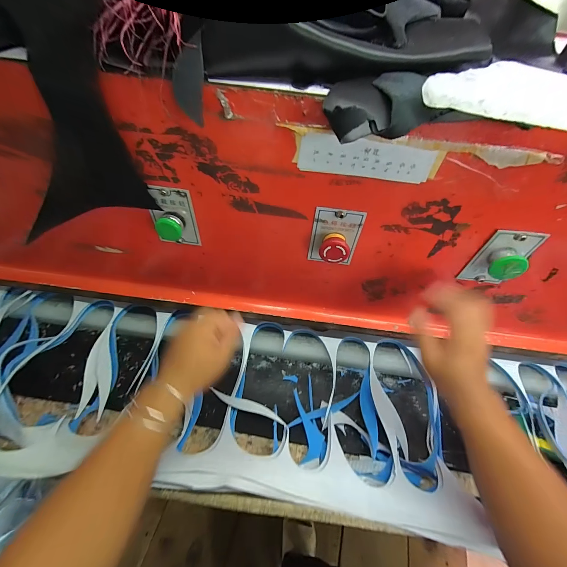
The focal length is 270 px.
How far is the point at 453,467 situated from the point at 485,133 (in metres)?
0.460

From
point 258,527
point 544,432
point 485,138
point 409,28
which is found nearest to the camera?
point 485,138

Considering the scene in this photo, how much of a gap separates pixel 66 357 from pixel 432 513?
25.03 inches

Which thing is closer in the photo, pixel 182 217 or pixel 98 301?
pixel 182 217

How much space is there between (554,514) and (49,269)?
78.8 centimetres

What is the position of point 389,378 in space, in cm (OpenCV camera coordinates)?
(20.3, 18.0, 52.4)

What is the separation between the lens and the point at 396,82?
0.826 ft

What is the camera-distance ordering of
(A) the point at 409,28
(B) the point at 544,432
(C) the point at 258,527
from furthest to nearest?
(C) the point at 258,527
(B) the point at 544,432
(A) the point at 409,28

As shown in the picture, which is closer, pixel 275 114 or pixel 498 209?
pixel 275 114

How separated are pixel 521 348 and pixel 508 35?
1.709 ft

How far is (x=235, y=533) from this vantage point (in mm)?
1015

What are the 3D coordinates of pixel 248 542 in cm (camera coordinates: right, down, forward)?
(-12.6, 94.1, 99.8)

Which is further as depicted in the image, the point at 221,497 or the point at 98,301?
the point at 98,301

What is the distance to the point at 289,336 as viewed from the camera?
512mm

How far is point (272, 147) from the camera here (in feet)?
0.910

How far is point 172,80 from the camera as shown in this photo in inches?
9.40

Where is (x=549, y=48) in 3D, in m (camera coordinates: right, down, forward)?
(0.418, -0.369, 0.430)

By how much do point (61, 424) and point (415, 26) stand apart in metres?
0.661

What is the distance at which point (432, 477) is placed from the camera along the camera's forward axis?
0.401 meters

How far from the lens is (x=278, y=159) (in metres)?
0.285

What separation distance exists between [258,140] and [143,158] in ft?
0.433

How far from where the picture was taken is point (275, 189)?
1.032 ft

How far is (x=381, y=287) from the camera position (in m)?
0.420
